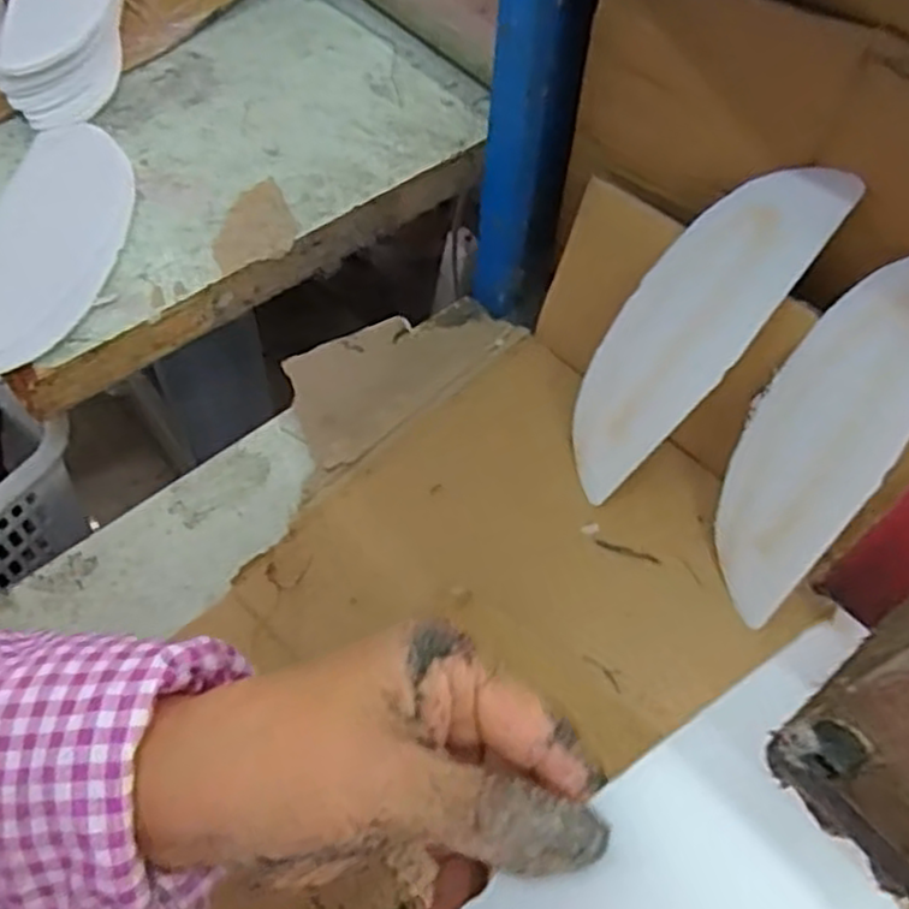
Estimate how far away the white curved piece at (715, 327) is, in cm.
48.1
